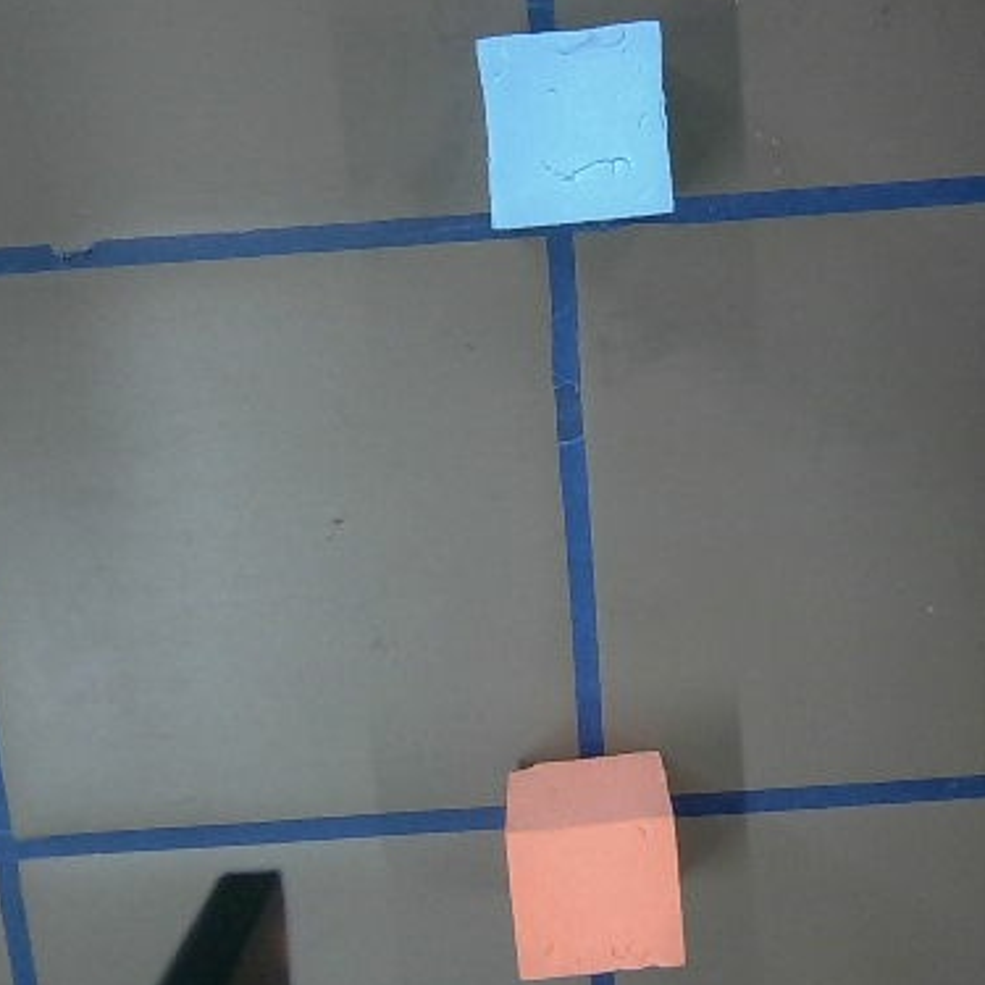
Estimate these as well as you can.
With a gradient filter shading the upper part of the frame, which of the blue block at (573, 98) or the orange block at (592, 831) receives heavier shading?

the blue block

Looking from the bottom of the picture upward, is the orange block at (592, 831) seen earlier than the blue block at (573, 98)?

yes

